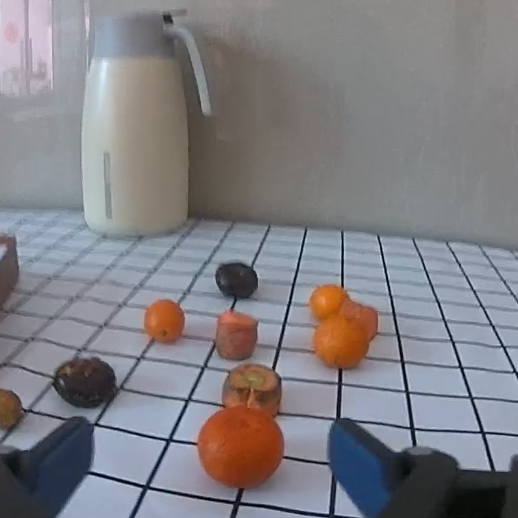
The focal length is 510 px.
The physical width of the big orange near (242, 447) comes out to 43 mm.
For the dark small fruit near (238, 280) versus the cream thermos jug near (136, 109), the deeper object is the cream thermos jug.
